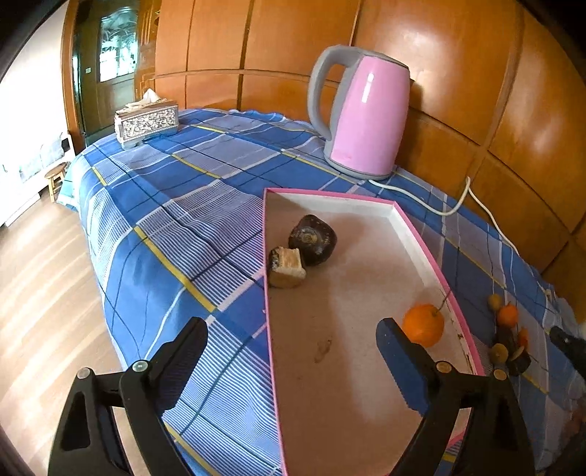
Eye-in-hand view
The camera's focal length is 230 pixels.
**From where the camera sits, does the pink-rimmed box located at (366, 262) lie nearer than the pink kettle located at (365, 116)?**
yes

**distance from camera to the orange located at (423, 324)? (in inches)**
Roughly 6.3 inches from the viewpoint.

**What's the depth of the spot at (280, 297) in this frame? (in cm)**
Somewhere near 19.7 centimeters.

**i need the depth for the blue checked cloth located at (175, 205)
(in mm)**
267 millimeters, roughly.

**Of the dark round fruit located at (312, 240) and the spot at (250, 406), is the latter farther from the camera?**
no

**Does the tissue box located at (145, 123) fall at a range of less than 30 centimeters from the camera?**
no

